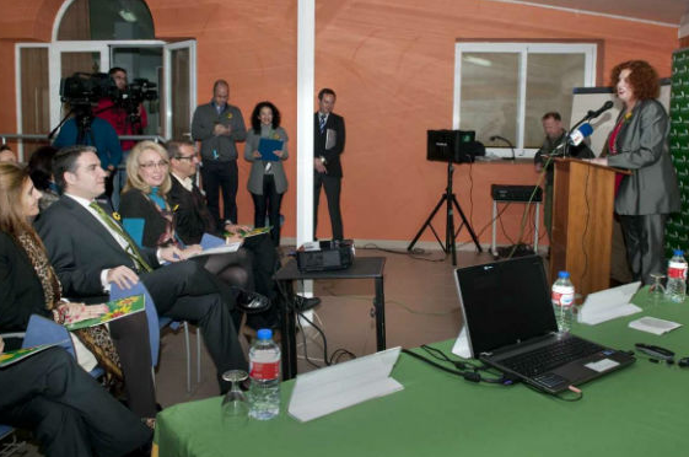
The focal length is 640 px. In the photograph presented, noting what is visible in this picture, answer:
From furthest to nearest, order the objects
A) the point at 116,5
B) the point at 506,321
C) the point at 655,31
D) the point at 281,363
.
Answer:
the point at 116,5, the point at 655,31, the point at 281,363, the point at 506,321

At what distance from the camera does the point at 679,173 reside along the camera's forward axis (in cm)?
451

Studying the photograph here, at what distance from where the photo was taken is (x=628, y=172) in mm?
3895

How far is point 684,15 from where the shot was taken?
245 inches

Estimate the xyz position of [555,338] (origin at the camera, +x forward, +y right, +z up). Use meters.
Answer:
(1.90, 0.63, -0.33)

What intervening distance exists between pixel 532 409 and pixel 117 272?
175cm

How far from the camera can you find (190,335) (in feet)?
13.2

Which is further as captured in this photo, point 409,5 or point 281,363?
point 409,5

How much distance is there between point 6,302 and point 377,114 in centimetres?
533

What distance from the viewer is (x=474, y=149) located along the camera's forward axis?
6415 millimetres

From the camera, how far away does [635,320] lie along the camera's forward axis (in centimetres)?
215

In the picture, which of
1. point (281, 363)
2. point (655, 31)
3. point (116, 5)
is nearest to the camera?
point (281, 363)

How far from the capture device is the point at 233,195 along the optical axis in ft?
22.2

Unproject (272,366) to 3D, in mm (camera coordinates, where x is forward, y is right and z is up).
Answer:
(1482, -168, -320)

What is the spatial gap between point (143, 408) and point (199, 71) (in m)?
5.47

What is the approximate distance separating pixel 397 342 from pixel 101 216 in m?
1.84

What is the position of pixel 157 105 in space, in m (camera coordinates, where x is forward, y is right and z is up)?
(7.72, -2.26, 1.50)

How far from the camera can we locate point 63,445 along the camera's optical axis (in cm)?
187

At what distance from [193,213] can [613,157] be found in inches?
98.9

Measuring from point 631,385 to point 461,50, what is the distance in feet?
19.3

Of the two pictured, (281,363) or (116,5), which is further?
(116,5)

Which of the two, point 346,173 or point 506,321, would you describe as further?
point 346,173

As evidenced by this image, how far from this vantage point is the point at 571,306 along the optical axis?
2099 mm
